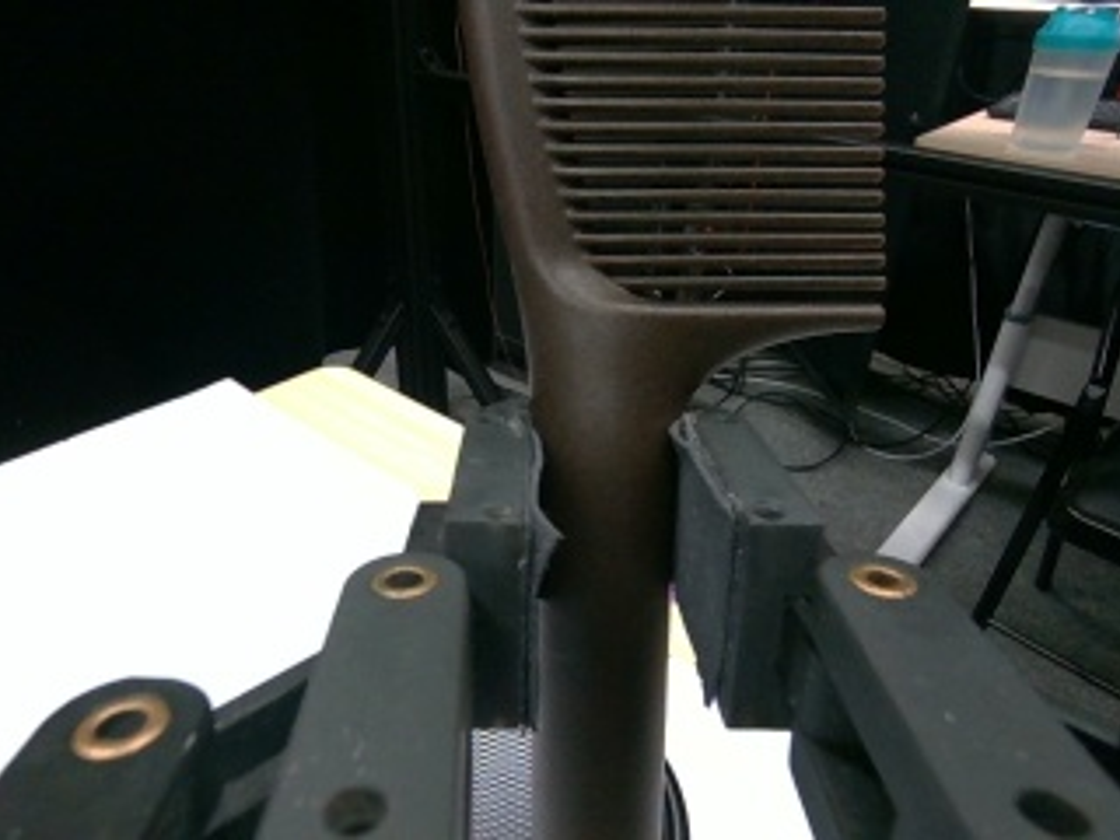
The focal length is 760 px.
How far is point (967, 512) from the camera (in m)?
1.492
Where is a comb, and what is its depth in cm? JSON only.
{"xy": [708, 159], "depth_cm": 7.9}
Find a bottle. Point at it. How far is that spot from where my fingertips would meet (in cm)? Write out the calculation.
Where the fingertips would meet: pixel (598, 463), depth ≈ 11.2 cm
Bottle: pixel (1069, 78), depth ≈ 86.3 cm
Forward = object depth - fingertip depth = 86.3 - 11.2 = 75.1 cm
Right of the fingertips ≈ 59.9 cm
Down from the fingertips ≈ -39.6 cm
Distance = √(forward² + right² + down²) = √(75.1² + 59.9² + (-39.6)²) = 103.9 cm
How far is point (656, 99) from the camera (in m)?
0.077
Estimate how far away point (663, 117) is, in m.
0.078
